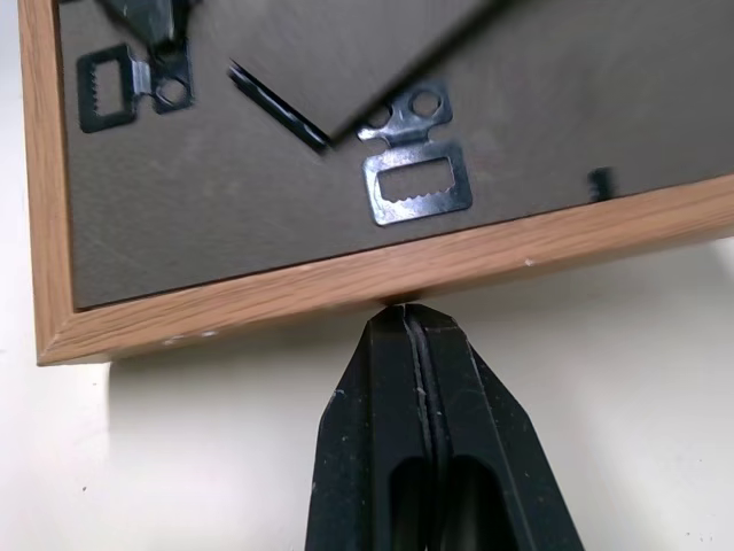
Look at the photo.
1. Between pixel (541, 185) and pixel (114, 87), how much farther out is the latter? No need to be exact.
0.02 m more distance.
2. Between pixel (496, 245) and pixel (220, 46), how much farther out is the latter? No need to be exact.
0.02 m more distance.
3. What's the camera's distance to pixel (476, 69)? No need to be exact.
I'd say 0.10 m.
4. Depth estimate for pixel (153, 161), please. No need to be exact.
The camera is 0.10 m from pixel (153, 161).
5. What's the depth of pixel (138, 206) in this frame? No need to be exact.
Approximately 0.10 m.
